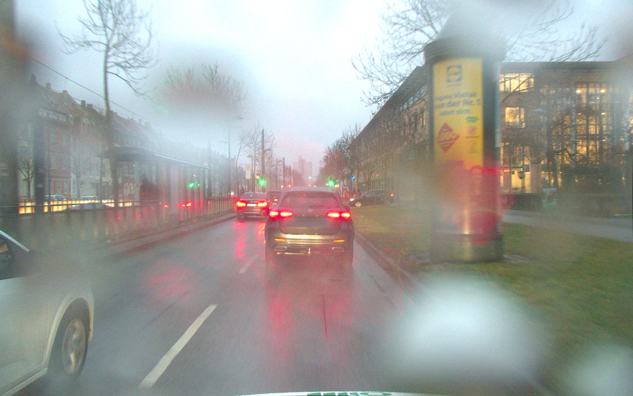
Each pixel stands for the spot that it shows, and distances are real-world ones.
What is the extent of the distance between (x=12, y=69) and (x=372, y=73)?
12977 millimetres

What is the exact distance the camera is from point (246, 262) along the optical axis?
10.1 metres

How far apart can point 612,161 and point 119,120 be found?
107 feet

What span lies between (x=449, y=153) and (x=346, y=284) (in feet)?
10.9

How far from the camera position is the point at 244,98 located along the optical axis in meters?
30.5

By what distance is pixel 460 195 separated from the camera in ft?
35.4

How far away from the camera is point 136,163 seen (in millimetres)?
18414

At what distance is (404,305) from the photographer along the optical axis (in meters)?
7.42

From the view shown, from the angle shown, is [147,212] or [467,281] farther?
[147,212]

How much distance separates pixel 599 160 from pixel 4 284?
3292 centimetres

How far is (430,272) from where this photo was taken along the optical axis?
9180 mm

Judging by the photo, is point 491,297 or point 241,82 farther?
point 241,82

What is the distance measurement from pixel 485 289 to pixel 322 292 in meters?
3.64

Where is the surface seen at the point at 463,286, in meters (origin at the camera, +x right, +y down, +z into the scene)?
(2.02, 1.24, 7.58)

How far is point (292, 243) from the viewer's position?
10253mm

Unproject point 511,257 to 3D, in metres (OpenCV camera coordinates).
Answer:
(3.98, 1.26, 11.14)

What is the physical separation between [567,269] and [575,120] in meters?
30.0

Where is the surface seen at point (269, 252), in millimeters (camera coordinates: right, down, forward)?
(-999, 1056, 10256)

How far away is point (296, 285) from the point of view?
10.2 metres

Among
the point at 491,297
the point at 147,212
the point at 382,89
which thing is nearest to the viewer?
the point at 491,297

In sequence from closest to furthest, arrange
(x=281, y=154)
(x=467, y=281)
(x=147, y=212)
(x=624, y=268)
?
(x=467, y=281)
(x=624, y=268)
(x=281, y=154)
(x=147, y=212)

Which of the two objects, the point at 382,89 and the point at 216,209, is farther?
the point at 216,209

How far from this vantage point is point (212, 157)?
3039 centimetres
